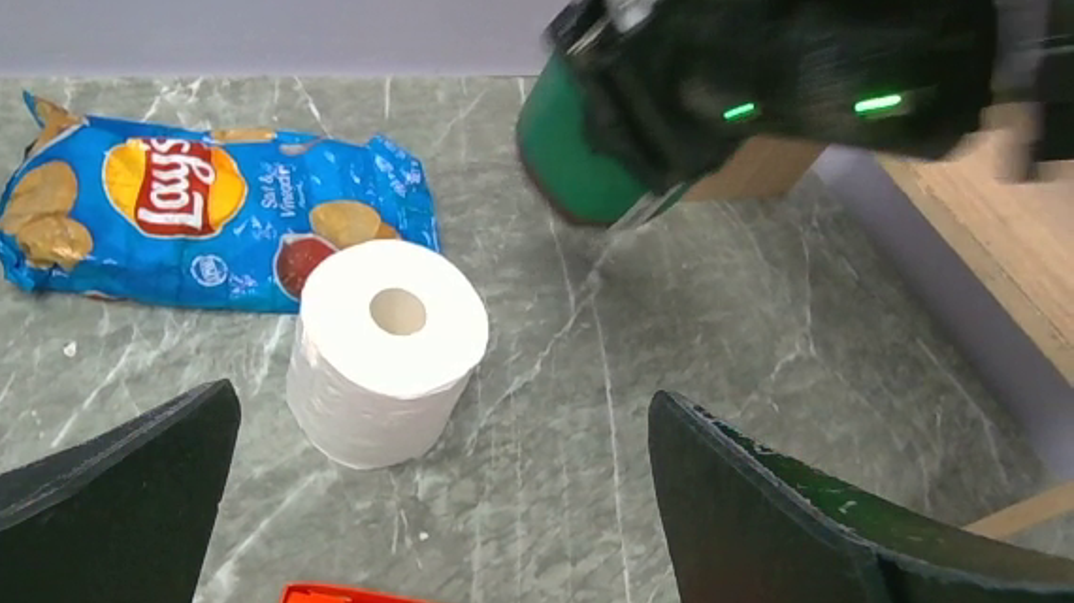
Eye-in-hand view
### Tell me the width of the bare white roll at column 389, row 349 in the real world.
(1) 10 cm
(2) 43 cm
(3) 21 cm
(4) 5 cm
1

### length the bare white roll at column 389, row 349 please
(1) 6 cm
(2) 24 cm
(3) 9 cm
(4) 15 cm
4

### how far is it the chip bag at column 117, row 210 to the bare white roll at column 389, row 349
(1) 22 cm
(2) 12 cm
1

